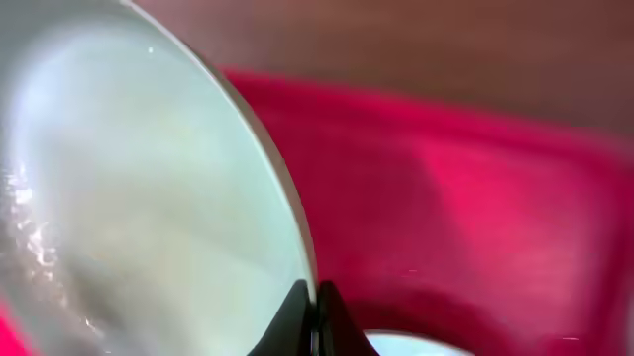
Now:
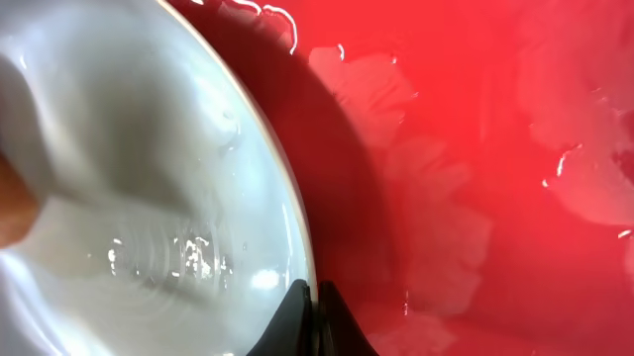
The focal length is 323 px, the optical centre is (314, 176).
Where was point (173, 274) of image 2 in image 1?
out of view
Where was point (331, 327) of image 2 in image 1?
on the gripper
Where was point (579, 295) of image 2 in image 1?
out of view
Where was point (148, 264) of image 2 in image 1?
out of view
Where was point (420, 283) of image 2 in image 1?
out of view
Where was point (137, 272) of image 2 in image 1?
out of view
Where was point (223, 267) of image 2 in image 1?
out of view
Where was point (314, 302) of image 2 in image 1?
on the gripper
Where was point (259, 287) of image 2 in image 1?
out of view
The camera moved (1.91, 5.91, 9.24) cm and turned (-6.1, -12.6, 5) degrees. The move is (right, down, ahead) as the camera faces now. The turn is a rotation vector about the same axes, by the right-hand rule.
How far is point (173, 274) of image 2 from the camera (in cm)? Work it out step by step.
Match in image 1: out of view, so can't triangulate
Estimated depth ≈ 11.6 cm
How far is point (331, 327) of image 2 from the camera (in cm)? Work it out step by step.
Match in image 1: it moves with the camera, so can't triangulate
Estimated depth ≈ 6.5 cm
